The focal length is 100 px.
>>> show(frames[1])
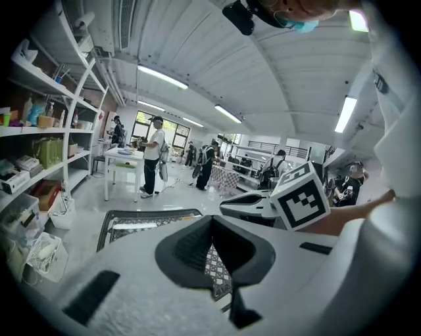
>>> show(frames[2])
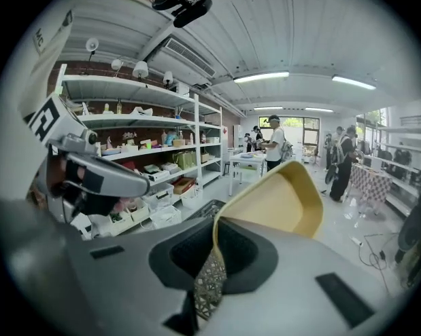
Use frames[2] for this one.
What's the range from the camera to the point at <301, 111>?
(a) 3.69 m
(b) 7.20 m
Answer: a
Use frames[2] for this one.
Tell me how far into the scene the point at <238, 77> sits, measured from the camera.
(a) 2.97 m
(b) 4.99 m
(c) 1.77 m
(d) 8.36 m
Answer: c
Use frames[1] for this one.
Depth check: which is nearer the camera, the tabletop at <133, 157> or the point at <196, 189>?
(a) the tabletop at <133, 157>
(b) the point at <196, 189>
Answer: a
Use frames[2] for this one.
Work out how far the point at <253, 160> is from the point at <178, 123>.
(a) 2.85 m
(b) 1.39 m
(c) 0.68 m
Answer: b
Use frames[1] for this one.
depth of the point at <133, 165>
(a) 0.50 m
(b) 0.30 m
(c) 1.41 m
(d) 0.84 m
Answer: c
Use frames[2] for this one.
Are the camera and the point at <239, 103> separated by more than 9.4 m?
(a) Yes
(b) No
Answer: b
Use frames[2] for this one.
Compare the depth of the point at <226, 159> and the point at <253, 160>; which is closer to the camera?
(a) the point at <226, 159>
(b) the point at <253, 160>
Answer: b
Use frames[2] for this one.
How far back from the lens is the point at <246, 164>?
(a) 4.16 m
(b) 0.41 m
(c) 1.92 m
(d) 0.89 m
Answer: c
